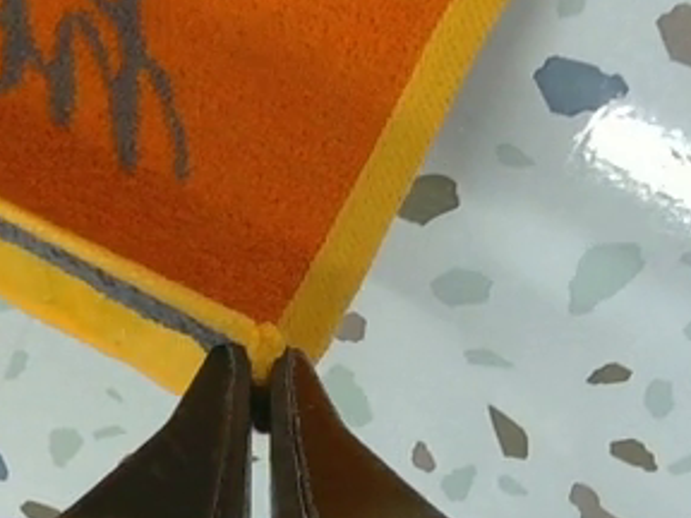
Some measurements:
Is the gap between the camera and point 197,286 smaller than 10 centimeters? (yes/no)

No.

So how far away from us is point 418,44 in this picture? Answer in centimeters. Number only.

18.6

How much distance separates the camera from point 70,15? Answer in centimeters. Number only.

19.2

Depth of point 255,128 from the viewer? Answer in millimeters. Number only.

193

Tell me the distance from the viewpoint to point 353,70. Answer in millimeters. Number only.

188

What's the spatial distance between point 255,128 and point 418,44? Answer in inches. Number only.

1.4

